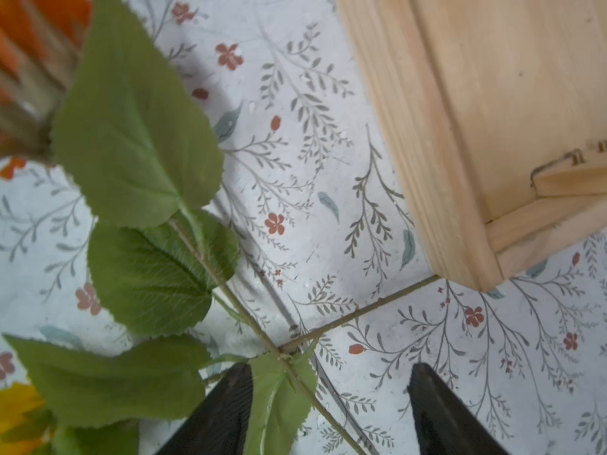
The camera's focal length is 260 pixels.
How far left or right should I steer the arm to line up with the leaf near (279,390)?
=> 36 mm to the left
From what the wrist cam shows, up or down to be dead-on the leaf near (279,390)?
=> down
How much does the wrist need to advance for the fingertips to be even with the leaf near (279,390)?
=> about 52 mm
